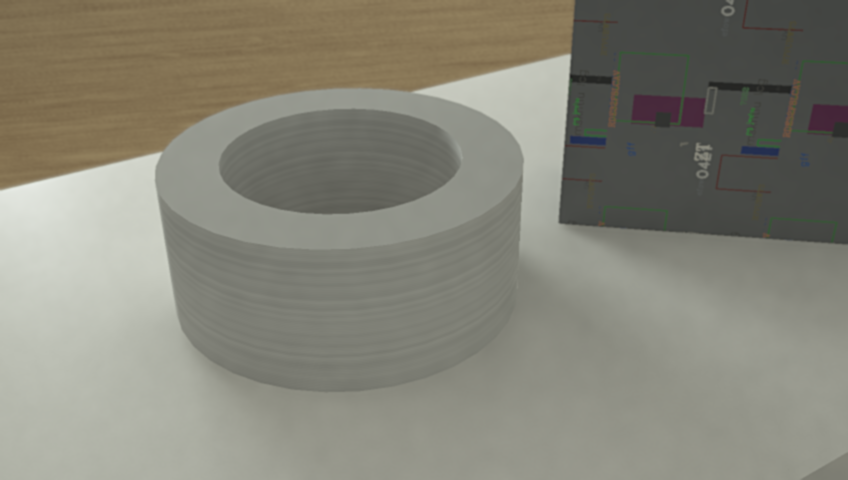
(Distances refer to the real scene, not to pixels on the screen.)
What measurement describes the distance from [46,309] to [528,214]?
175 mm

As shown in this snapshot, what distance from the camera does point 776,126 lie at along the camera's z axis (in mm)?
331

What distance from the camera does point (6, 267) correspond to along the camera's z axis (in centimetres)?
33.9

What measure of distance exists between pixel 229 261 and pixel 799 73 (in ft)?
0.64

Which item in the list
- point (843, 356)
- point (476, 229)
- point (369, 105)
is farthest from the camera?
point (369, 105)

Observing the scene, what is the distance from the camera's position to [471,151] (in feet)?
1.01

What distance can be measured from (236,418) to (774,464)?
0.476ft

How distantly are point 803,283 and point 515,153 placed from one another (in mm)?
110

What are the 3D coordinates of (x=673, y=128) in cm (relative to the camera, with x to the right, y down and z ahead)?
(8.7, -3.9, 33.7)

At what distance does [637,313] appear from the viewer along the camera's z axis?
12.31 inches

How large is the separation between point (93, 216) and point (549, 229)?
173 millimetres

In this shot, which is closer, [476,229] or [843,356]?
[476,229]

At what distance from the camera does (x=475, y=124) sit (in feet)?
1.06

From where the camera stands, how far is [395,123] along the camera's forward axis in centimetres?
33.6

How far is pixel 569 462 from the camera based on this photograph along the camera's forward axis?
0.834ft

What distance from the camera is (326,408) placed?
10.76 inches

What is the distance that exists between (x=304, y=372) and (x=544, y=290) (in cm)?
9.1

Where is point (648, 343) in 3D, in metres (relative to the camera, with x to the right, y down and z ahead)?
(0.069, 0.032, 0.299)

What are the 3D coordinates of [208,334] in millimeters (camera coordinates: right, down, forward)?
(-64, 28, 287)

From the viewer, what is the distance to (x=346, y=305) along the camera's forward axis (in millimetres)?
264

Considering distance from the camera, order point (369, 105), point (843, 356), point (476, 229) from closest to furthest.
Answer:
1. point (476, 229)
2. point (843, 356)
3. point (369, 105)

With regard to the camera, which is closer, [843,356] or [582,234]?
[843,356]
